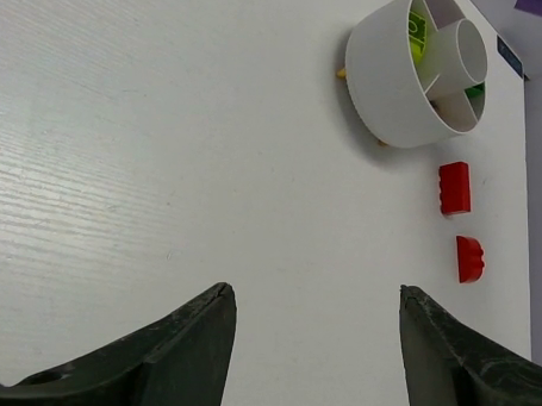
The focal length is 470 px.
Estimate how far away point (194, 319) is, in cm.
10.9
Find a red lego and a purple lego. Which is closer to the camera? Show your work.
Red lego: at (454, 175), depth ~ 59.6 cm
Purple lego: at (534, 0), depth ~ 41.4 cm
Depths: 41.4 < 59.6
Closer: purple lego
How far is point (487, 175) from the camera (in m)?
0.72
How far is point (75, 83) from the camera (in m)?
0.30
